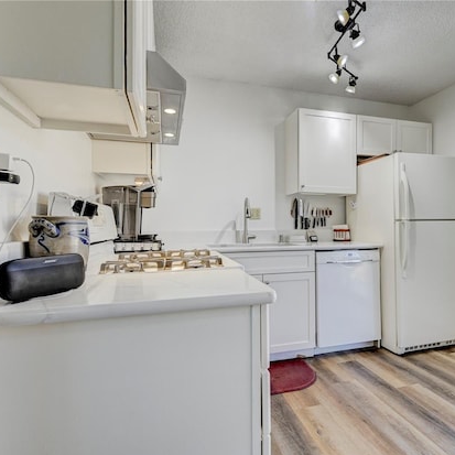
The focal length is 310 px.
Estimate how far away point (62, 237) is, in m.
0.929
